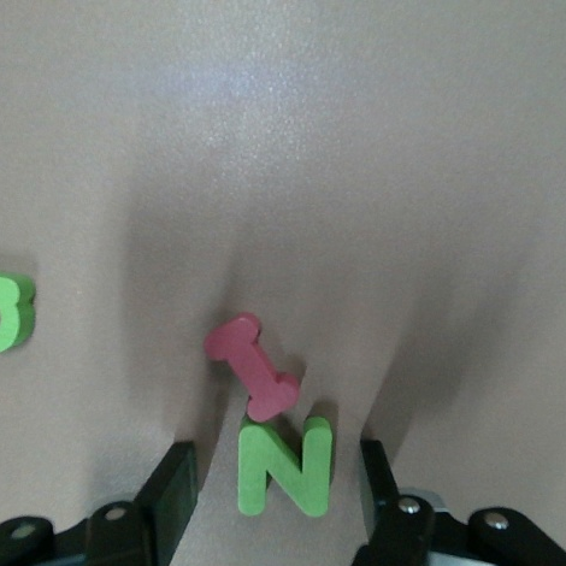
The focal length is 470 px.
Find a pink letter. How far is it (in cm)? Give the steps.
Position in the image: (252, 367)
Opposite edges: (223, 323), (282, 410)
Size in pixels = √((282 − 223)² + (410 − 323)²) = 105 px
Physical size ≈ 3.2 cm
Depth = focal length × physical size ÷ size in pixels = 470 × 3.2 ÷ 105 = 14.3 cm
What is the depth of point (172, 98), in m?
0.13
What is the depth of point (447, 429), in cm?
15.4
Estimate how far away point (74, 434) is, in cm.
14.9
